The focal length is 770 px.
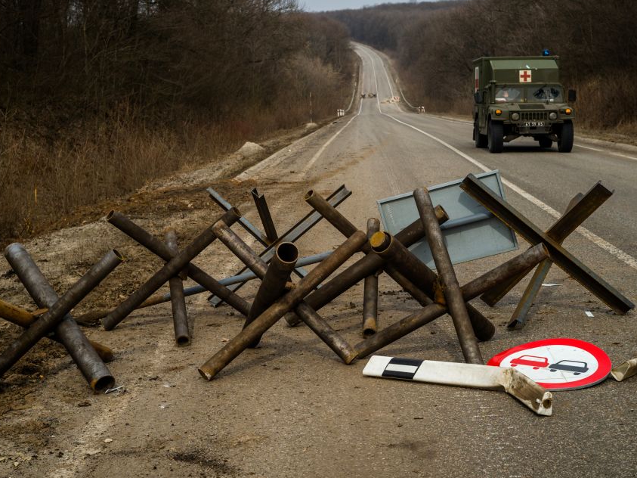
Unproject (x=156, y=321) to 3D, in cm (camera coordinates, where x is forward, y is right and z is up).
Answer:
(621, -131, -66)

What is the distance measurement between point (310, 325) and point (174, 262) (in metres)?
1.33

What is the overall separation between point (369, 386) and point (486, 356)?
91cm

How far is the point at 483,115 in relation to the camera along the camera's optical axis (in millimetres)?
20577

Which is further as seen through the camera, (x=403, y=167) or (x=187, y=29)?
(x=187, y=29)

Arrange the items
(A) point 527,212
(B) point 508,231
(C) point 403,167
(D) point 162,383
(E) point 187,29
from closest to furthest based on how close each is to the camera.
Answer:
1. (D) point 162,383
2. (B) point 508,231
3. (A) point 527,212
4. (C) point 403,167
5. (E) point 187,29

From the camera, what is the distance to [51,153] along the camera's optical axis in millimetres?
17892

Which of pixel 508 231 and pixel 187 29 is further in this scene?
pixel 187 29

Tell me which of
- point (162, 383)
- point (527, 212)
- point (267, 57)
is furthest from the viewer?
point (267, 57)

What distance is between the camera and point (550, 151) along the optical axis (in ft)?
64.6

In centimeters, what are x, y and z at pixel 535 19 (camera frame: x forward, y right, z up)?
(4865, 1364, 1380)

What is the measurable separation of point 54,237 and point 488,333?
20.4ft

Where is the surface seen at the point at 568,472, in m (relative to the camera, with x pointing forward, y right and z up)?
(3.37, 1.09, -1.02)

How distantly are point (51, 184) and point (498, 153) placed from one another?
1081 centimetres

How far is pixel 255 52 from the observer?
4303 cm

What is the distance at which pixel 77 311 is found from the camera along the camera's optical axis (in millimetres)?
6388

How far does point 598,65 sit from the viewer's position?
111 feet

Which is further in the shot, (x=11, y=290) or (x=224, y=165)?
(x=224, y=165)

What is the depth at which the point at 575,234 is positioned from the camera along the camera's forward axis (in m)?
8.86

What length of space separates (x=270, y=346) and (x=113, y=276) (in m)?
2.67

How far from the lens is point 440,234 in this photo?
518 cm

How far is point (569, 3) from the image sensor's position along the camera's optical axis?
36.9 meters

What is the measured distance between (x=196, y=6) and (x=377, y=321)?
24252 mm
